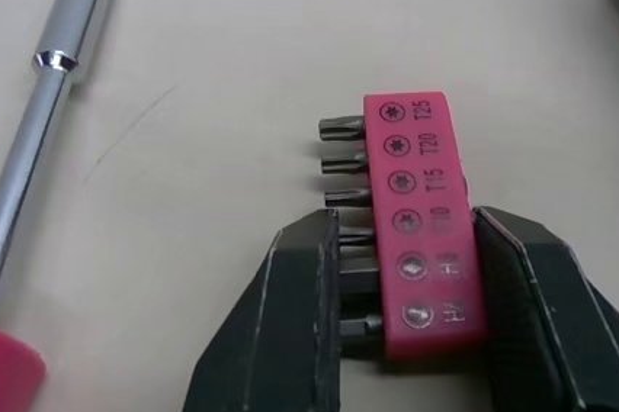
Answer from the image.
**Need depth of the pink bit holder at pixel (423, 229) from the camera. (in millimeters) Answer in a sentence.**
The pink bit holder at pixel (423, 229) sits 91 millimeters from the camera.

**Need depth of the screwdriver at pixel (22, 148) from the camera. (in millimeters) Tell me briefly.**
The screwdriver at pixel (22, 148) sits 96 millimeters from the camera.

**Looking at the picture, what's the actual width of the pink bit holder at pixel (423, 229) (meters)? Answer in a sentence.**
The pink bit holder at pixel (423, 229) has a width of 0.016 meters.

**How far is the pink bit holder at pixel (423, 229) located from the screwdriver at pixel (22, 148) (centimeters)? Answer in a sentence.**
Measured point to point, the pink bit holder at pixel (423, 229) and the screwdriver at pixel (22, 148) are 7.0 centimeters apart.

